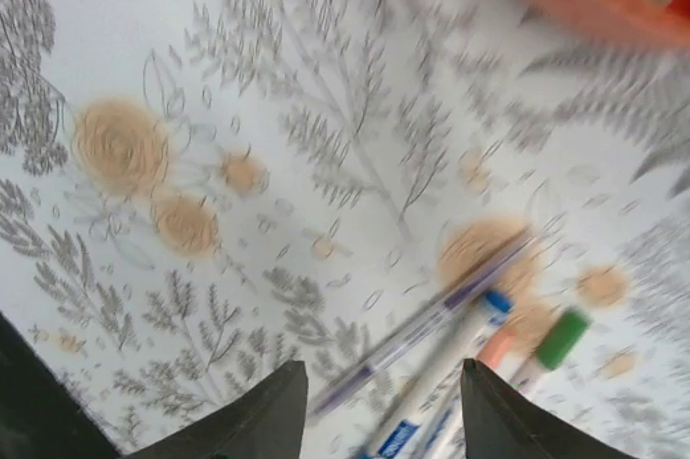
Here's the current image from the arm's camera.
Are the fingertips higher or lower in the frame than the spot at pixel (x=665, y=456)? Higher
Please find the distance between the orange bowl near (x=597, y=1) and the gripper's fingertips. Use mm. 111 millimetres
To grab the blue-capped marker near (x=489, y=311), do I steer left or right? Right
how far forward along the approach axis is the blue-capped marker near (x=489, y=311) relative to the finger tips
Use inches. 2.8 inches
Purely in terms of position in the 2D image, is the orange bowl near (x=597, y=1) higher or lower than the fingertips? Higher
